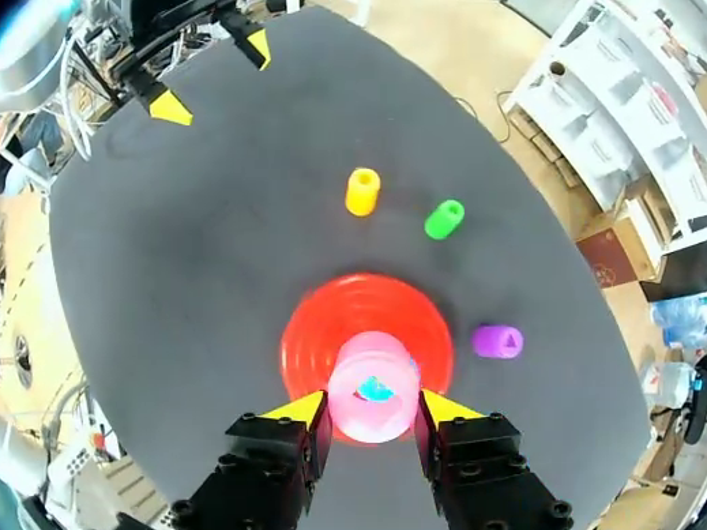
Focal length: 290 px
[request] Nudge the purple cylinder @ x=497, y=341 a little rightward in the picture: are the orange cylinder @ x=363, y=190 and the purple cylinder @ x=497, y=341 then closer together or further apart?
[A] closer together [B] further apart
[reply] B
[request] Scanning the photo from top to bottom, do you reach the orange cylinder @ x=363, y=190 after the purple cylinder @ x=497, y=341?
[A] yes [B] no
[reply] B
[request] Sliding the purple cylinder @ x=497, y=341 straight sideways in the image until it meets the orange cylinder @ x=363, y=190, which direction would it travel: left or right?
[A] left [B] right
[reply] A
